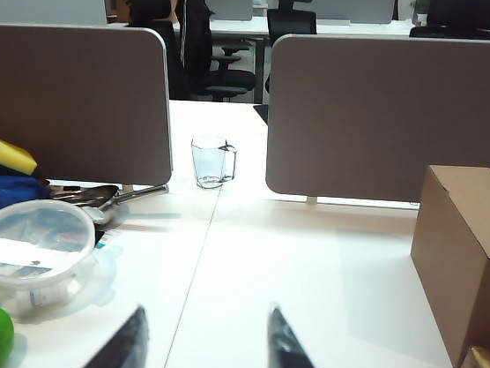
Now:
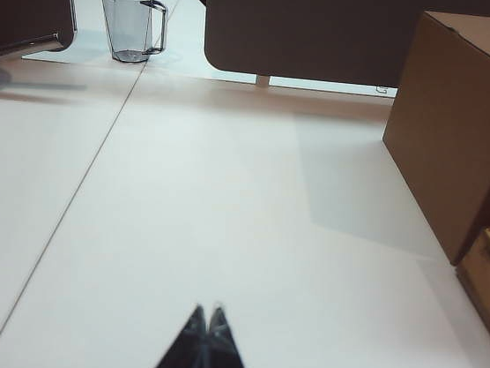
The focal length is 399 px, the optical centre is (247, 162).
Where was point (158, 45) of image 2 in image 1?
[230, 173]
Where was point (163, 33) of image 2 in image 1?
[234, 166]
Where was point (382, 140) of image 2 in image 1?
[409, 255]
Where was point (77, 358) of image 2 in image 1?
out of view
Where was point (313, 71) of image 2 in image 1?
[352, 192]
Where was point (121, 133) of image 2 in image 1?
[208, 257]
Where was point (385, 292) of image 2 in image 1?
out of view
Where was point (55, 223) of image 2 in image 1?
[173, 334]
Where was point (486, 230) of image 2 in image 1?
[472, 349]
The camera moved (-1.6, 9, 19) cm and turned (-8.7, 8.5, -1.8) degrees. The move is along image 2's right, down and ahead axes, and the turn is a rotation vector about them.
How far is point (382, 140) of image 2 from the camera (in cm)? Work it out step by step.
Same point in image 1: (409, 255)
Lens distortion: small
Corrected for the turn = (409, 255) rotated by (8.7, -8.5, 1.8) degrees = (339, 194)
Shift in y = 194 − 140 = 54 px
Pixels from centre = 194 − 162 = 32 px
Depth = (focal length × move down − pixels from centre × move ahead) ÷ shift = (399 × 9 − 32 × 19) ÷ 54 = (3591 − 608) ÷ 54 = 2983 ÷ 54 = 55.2 cm
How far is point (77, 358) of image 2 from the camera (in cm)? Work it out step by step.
Same point in image 1: out of view, so can't triangulate
Estimated depth ≈ 25.6 cm
